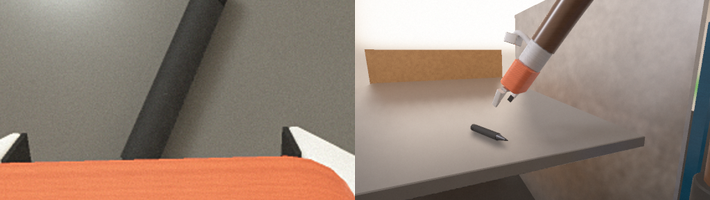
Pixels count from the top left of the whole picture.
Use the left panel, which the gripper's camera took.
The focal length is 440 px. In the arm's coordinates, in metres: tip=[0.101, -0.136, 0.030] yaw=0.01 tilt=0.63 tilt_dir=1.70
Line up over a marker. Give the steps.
Marker: pixel (178, 68)
Going straight down, the gripper lands at: (183, 171)
Offset right in the image ≈ -0.001 m
Offset up in the image ≈ 0.049 m
Image right, in the arm's axes = (cos(yaw), sin(yaw)) = (cos(0.01), sin(0.01)) = (1.000, 0.010)
Image up, in the arm's axes = (-sin(yaw), cos(yaw)) = (-0.010, 1.000)
Move = offset right * image right + offset up * image up = -0.001 * (1.000, 0.010) + 0.049 * (-0.010, 1.000) = (-0.001, 0.049) m
New position = tip + move = (0.101, -0.136) + (-0.001, 0.049) = (0.100, -0.087) m
Length of the move = sqrt((-0.001)^2 + 0.049^2) = 0.049 m
Lined up to begin with (within 0.02 m)? 0.049 >= 0.02, so no
